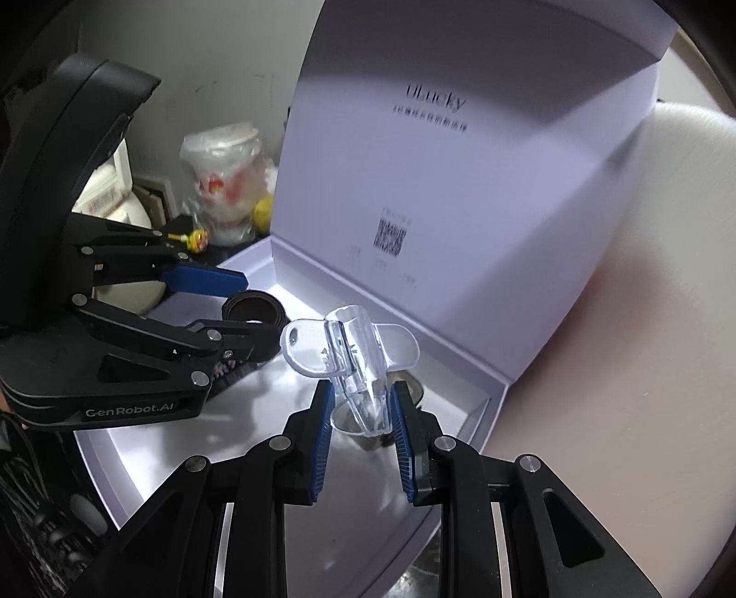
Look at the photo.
Is it the point at <180, 210> or the point at <198, 451> that's closer to the camera?
the point at <198, 451>
Tell me the distance from the camera to the point at <376, 217>. Roughly is fine.
16 centimeters
How much is the distance from the point at <225, 397> to the point at <531, 251>? Roughly is fine.
22 centimeters
Between the point at <376, 217> and the point at <206, 338>, how far is it? Roughly is fine.
12 centimeters
depth from camera for the point at <206, 338>
Roughly is fine.
10 centimeters
What distance separates the point at <225, 397> from the camera? Roughly is fine.
19 centimeters
Looking at this photo, what's the depth of the point at <276, 364>? Roughly is fine.
21 centimeters
